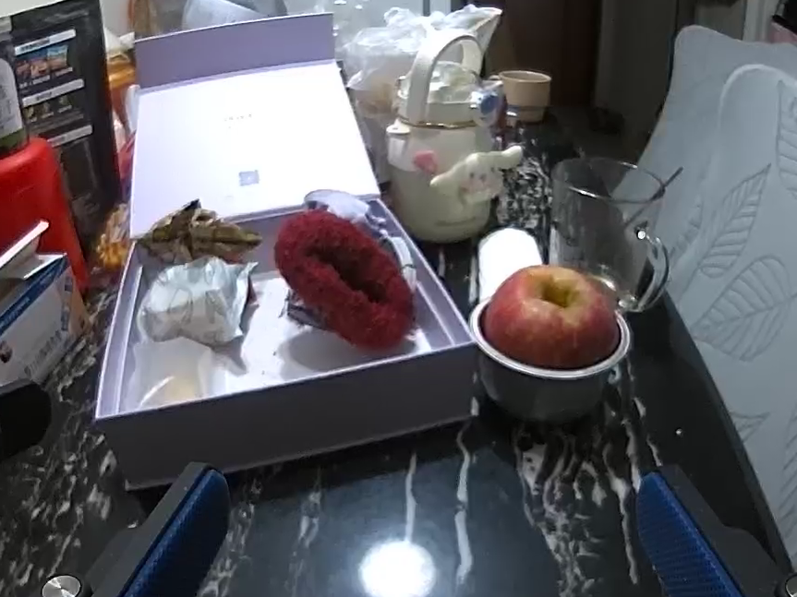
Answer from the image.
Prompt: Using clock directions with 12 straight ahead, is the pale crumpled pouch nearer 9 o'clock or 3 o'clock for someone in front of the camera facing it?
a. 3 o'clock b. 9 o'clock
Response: a

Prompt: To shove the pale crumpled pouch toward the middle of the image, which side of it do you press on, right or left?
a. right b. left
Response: b

